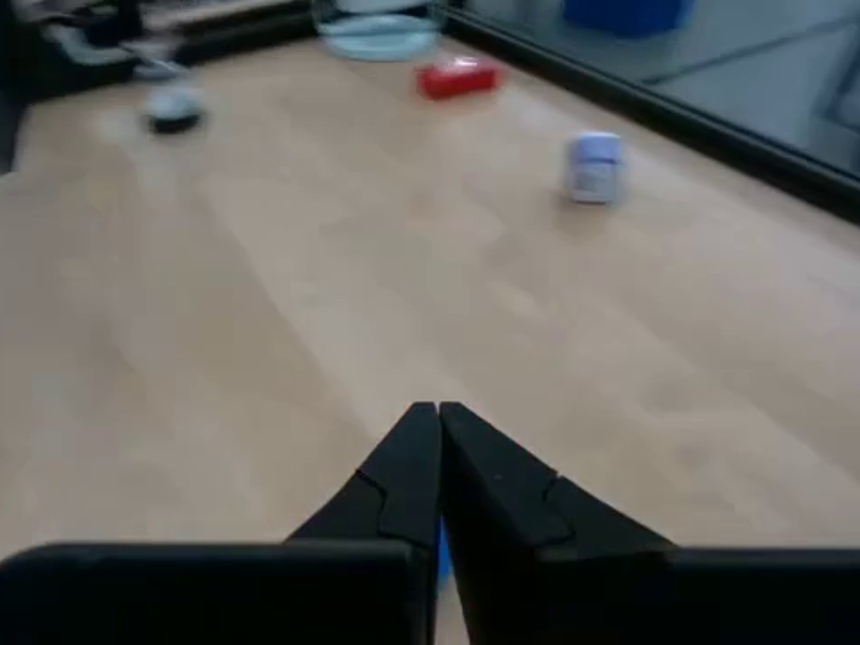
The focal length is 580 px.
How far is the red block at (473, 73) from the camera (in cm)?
48.7
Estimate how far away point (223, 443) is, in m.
0.240
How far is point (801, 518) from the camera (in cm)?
20.5
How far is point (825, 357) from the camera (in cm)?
25.7
